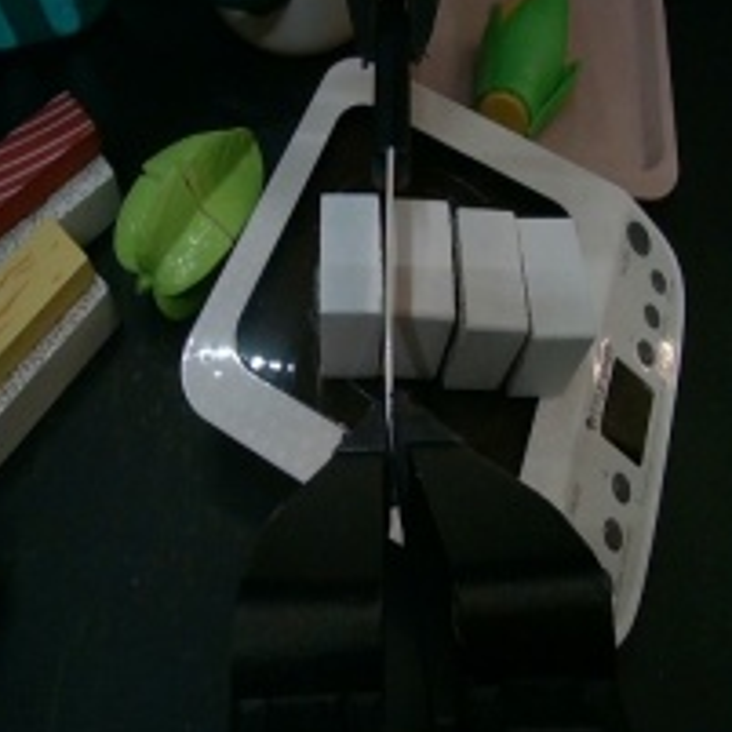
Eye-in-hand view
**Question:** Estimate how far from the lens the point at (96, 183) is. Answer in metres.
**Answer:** Around 0.242 metres.

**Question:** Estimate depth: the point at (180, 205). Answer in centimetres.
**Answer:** Around 22.5 centimetres.

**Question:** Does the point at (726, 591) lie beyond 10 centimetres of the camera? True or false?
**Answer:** true

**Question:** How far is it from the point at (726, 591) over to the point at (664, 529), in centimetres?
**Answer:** ~2.8 centimetres

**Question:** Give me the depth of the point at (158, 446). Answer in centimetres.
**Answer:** 22.8 centimetres from the camera.

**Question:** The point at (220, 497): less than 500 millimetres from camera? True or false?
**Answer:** true

